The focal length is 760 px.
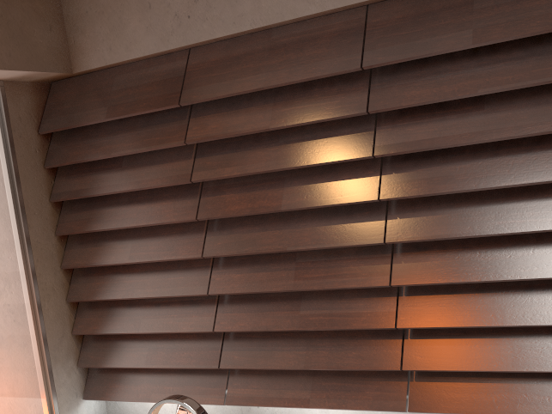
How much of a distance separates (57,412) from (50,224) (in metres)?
1.03

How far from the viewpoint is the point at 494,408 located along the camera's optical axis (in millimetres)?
3137

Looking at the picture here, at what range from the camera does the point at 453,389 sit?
3.26 meters

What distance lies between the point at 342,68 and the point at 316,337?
126cm

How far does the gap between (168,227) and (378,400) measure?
4.60ft

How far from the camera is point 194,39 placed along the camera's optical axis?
376 cm

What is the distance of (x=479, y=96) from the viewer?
311cm

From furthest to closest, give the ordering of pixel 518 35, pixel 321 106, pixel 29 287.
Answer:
pixel 29 287 > pixel 321 106 > pixel 518 35

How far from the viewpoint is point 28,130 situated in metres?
4.21

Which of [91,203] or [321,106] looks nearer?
[321,106]

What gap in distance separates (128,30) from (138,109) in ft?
1.38

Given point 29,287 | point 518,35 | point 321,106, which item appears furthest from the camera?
point 29,287

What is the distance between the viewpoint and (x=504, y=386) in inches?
124

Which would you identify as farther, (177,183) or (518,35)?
(177,183)

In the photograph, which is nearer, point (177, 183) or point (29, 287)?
point (177, 183)

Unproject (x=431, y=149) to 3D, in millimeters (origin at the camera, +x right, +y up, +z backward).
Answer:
(645, 240, -3145)

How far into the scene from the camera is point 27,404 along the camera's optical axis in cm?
405

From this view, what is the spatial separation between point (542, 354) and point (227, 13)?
6.87 feet

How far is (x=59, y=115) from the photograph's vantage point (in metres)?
4.22

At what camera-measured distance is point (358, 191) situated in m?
3.35

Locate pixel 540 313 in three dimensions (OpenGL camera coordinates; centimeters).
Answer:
(106, -43, -301)

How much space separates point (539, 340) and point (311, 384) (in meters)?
1.11

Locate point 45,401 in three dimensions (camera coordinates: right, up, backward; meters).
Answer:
(-1.25, -1.06, -4.15)
